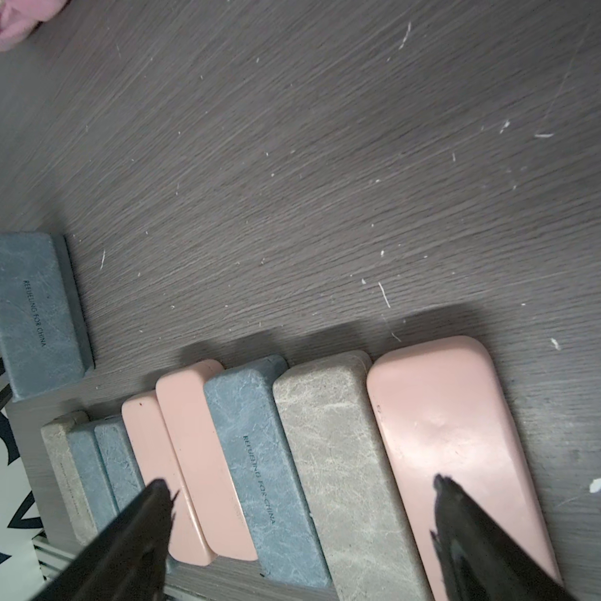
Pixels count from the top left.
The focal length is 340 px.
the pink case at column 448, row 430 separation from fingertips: 10.8 centimetres
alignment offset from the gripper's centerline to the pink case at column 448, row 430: 7.0 centimetres right and 4.7 centimetres down
